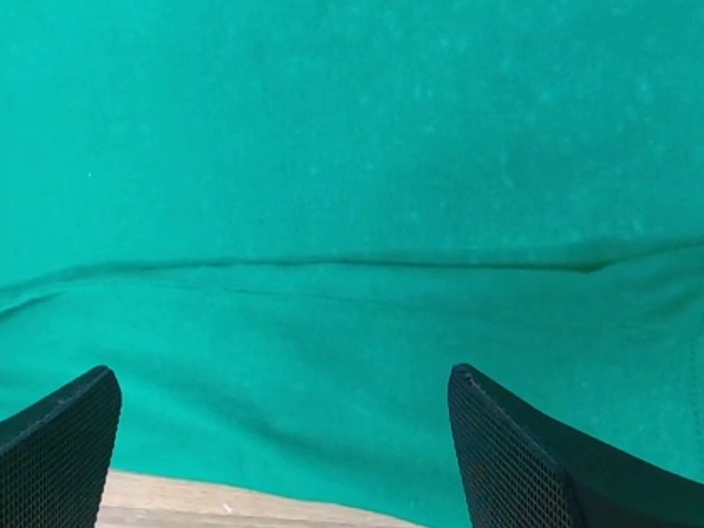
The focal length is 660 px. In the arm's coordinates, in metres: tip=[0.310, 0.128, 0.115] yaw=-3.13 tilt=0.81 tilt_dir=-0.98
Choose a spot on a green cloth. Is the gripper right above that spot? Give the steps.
Green cloth: pixel (280, 155)
Spot straight below the gripper: (430, 294)
Gap right in the picture ≈ -0.059 m
Gap up in the picture ≈ 0.049 m
Picture right, in the arm's axes = (cos(yaw), sin(yaw)) = (cos(-3.13), sin(-3.13)) = (-1.000, -0.012)
Picture up, in the arm's axes = (-sin(yaw), cos(yaw)) = (0.012, -1.000)
Move = gap right × picture right + gap up × picture up = -0.059 × (-1.000, -0.012) + 0.049 × (0.012, -1.000) = (0.060, -0.048) m
Target = tip + move = (0.310, 0.128) + (0.060, -0.048) = (0.370, 0.080) m
Distance to move = √(0.060² + (-0.048)²) = 0.077 m
Lined up (within 0.02 m)? 0.077 ≥ 0.02, so no
